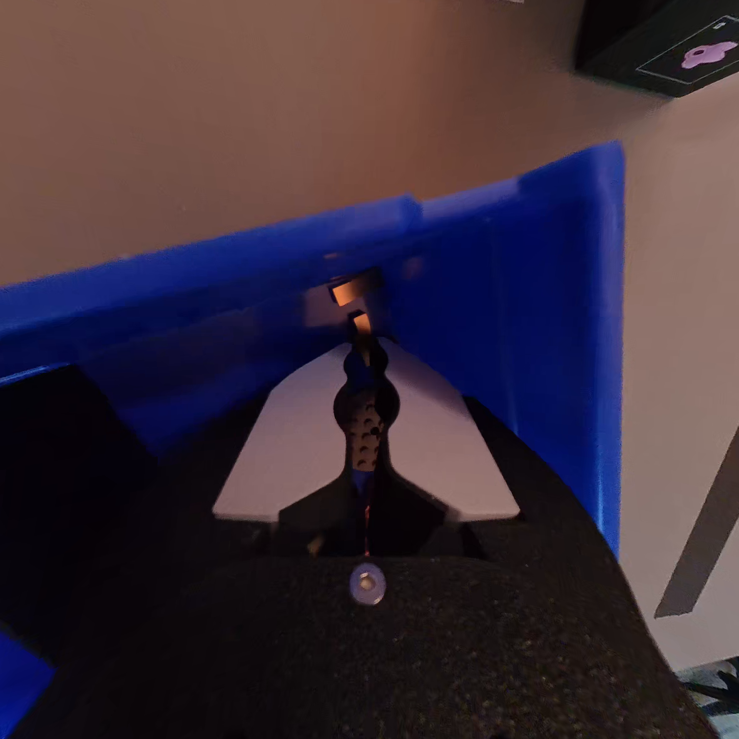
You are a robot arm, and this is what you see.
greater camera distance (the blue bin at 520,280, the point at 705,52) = The point at 705,52
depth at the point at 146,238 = 12.3 cm
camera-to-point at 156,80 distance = 10.9 cm
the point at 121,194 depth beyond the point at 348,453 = 4.1 cm
